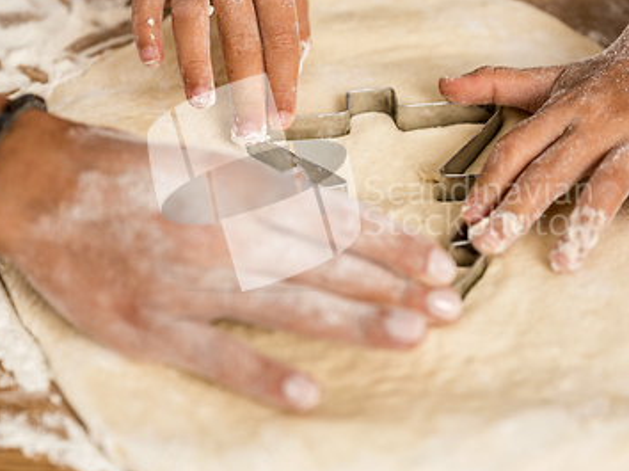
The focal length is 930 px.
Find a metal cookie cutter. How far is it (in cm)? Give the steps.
Position in the image: (404, 123)
Edges: (299, 116), (475, 180)
Size in the image = sqrt((475 - 299)**2 + (180 - 116)**2) = 187 px
Actual size ~ 7.5 cm
Distance = focal length * actual size / size in the image = 930 * 7.5 / 187 = 37.3 cm
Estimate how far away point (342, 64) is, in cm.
41.6
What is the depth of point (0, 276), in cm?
33.9
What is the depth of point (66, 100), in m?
0.409
